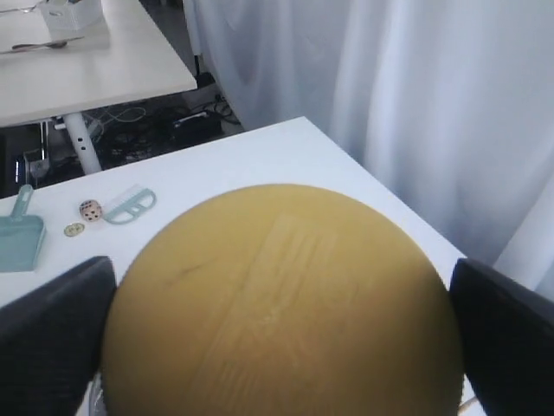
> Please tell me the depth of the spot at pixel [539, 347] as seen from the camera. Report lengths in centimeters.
Roughly 8.1 centimeters
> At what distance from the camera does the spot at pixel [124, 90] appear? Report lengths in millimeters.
Roughly 1253 millimeters
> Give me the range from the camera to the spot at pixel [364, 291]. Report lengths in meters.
Roughly 0.117 meters
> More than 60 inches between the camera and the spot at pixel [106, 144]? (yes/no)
Yes
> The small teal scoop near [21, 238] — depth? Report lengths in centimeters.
Roughly 76.1 centimeters
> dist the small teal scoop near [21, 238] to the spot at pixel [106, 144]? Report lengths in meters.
Roughly 1.753 meters
